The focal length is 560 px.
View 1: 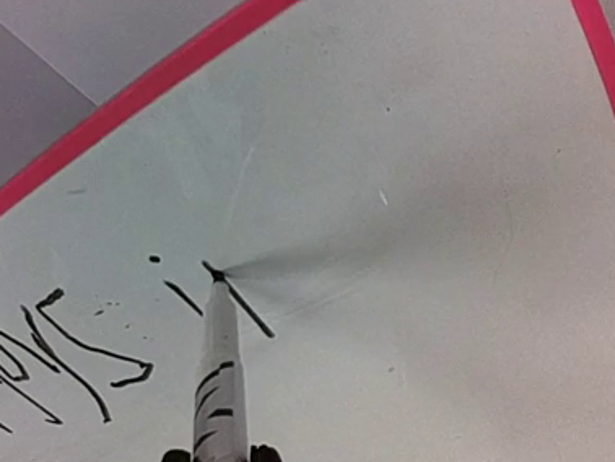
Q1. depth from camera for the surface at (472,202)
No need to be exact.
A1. 14 centimetres

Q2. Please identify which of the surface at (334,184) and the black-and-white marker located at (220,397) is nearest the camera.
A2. the black-and-white marker located at (220,397)

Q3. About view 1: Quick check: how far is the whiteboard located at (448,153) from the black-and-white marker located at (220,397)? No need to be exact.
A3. 7 centimetres

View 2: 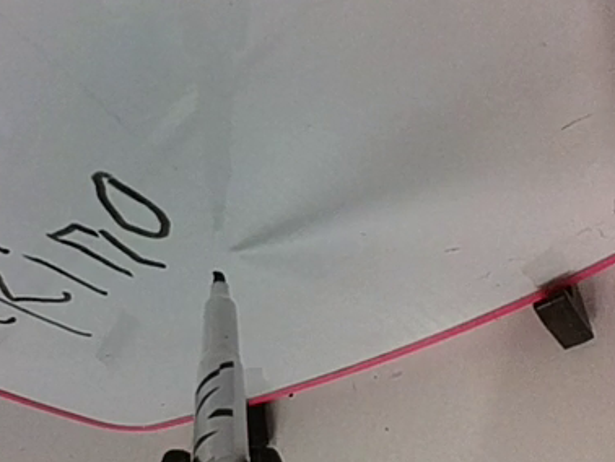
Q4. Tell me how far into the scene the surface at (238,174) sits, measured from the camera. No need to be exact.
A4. 13 centimetres

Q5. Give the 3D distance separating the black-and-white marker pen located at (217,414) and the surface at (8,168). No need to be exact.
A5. 7 centimetres

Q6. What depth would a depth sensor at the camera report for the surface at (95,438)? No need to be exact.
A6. 34 centimetres

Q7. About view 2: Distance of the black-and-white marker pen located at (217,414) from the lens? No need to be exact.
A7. 10 centimetres

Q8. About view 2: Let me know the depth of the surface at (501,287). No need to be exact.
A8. 19 centimetres

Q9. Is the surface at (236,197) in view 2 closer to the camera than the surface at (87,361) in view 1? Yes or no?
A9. yes

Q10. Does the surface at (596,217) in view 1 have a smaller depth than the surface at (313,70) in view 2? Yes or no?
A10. no

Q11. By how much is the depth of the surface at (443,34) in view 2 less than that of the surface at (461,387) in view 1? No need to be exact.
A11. 8 centimetres

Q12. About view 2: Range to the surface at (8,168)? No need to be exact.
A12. 12 centimetres

